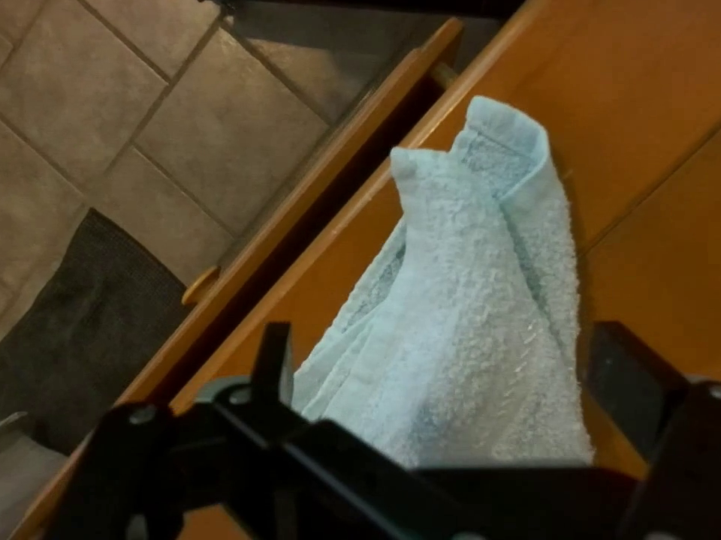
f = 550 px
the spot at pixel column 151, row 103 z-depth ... 114.4 centimeters
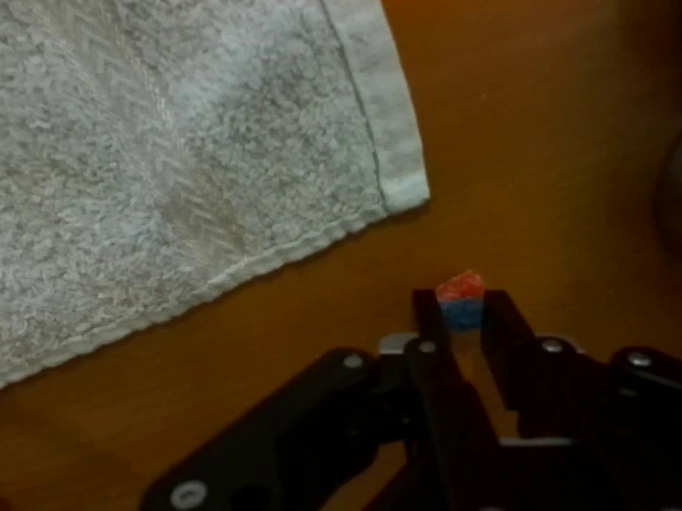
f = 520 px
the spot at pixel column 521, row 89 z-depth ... 15.6 centimeters
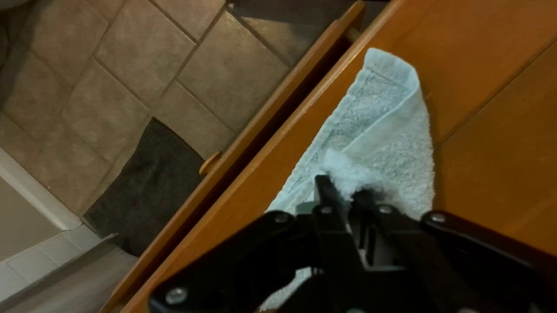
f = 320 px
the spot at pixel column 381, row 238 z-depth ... 11.2 centimeters
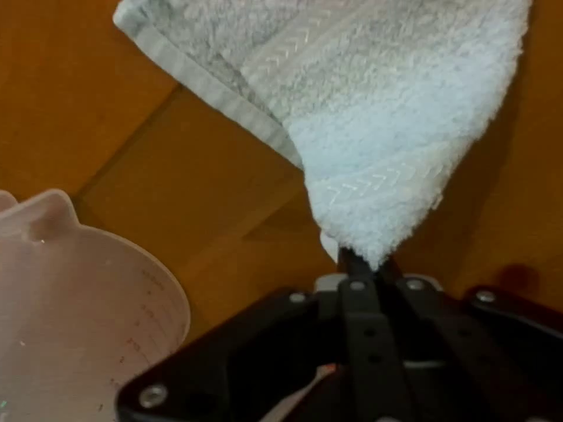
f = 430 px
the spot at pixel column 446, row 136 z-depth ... 15.2 centimeters
